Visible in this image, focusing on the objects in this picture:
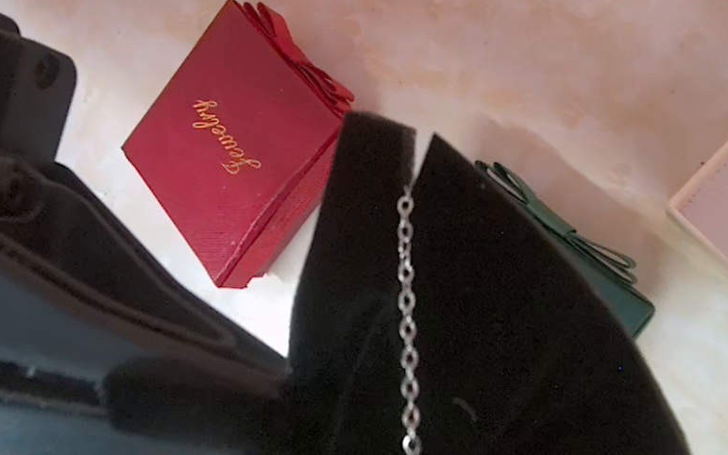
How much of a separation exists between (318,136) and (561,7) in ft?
0.359

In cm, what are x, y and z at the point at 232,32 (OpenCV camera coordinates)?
(-5.6, -7.9, 27.4)

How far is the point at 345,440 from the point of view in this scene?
0.288 feet

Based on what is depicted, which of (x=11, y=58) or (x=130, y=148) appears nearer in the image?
(x=11, y=58)

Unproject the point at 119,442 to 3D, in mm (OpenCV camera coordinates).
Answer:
(-32, 26, 85)

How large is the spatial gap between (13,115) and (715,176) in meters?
0.218

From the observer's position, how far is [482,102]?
0.262m

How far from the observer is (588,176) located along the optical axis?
241 mm

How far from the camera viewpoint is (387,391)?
8.7 cm

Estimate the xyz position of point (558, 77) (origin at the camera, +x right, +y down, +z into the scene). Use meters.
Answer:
(0.078, -0.056, 0.249)

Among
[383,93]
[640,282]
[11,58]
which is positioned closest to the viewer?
[11,58]

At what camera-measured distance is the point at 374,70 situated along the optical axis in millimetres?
284

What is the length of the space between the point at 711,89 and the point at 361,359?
19.9cm

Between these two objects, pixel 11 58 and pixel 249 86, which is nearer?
pixel 11 58

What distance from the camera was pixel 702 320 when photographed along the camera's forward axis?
221 mm

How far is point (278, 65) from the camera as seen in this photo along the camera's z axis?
262 mm

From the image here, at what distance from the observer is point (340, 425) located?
0.288 ft

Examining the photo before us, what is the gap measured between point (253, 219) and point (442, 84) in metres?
0.096

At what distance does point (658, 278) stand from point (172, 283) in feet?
0.594

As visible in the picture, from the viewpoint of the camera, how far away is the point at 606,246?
237 millimetres

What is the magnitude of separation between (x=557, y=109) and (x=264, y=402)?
0.195 meters

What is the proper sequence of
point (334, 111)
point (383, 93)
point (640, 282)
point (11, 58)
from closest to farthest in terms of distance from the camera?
point (11, 58) → point (640, 282) → point (334, 111) → point (383, 93)
